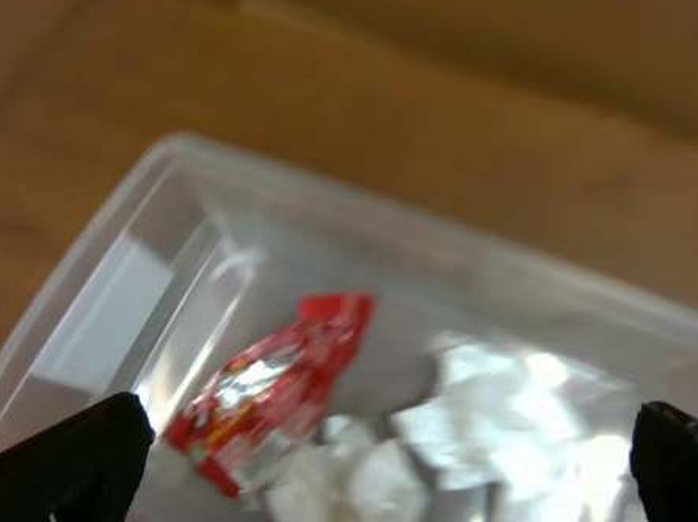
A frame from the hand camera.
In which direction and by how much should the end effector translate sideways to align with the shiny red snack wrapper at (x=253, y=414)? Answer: Left by 7.9 centimeters
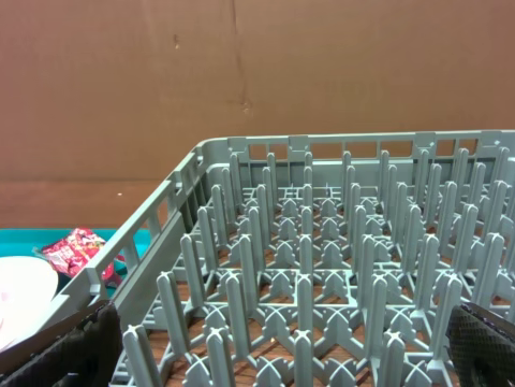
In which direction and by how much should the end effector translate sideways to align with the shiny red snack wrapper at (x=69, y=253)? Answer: Left by 25.6 centimeters
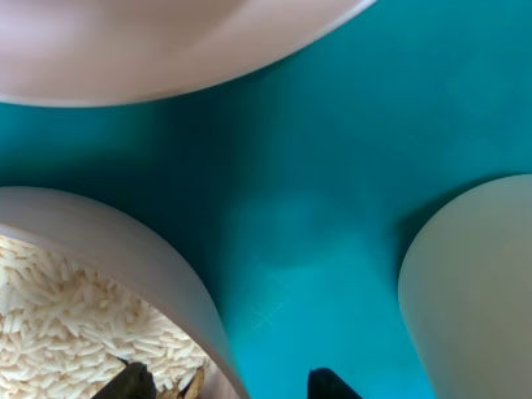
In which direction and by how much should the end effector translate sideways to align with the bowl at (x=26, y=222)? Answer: Left by 3.2 centimeters
